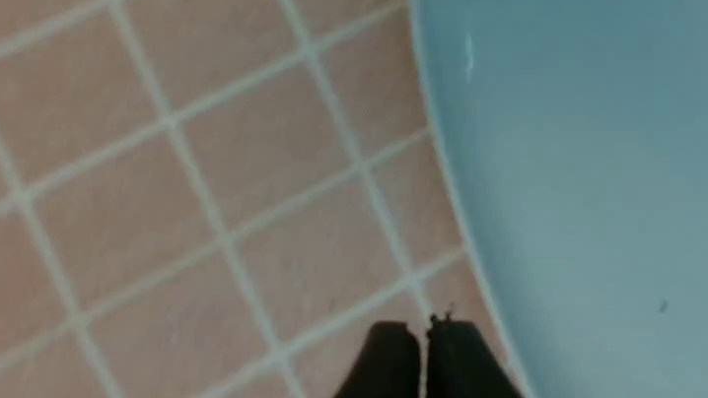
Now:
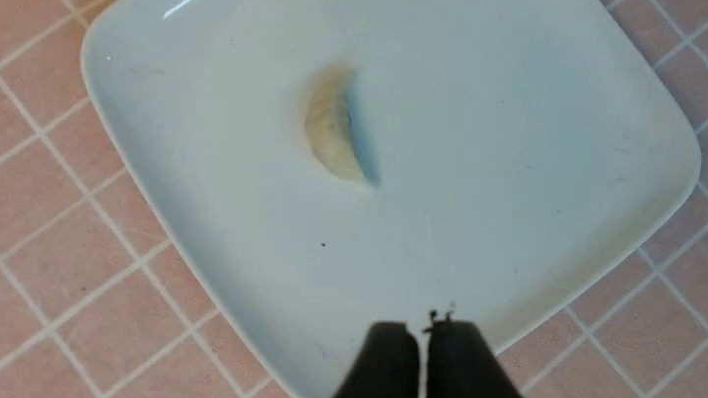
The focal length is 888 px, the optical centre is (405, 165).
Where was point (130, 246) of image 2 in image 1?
[402, 254]
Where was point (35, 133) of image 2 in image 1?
[301, 49]
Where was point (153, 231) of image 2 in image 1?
[438, 235]
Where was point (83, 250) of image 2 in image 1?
[342, 243]
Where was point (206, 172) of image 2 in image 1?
[529, 166]
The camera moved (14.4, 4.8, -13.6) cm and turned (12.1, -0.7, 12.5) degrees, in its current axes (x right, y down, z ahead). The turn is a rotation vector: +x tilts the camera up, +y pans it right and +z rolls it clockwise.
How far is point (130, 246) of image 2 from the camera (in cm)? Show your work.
Match in image 1: (402, 254)
Lens distortion: small
Corrected for the turn = (402, 254) rotated by (-12.1, 0.7, -12.5) degrees = (454, 446)
Shift in x = 454 - 130 = 324 px
Pixels from centre = 454 - 405 = 49 px
Depth = (focal length * move right - pixels from centre * move ahead) / shift = (888 * 14.4 - 49 * (-13.6)) / 324 = (12787.2 - (-666.4)) / 324 = 13453.6 / 324 = 41.5 cm
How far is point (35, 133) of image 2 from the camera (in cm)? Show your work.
Match in image 1: (301, 49)
Lens distortion: small
Corrected for the turn = (301, 49) rotated by (-12.1, 0.7, -12.5) degrees = (310, 260)
Shift in x = 310 - 35 = 275 px
Pixels from centre = 310 - 405 = -95 px
Depth = (focal length * move right - pixels from centre * move ahead) / shift = (888 * 14.4 - (-95) * (-13.6)) / 275 = (12787.2 - 1292) / 275 = 11495.2 / 275 = 41.8 cm
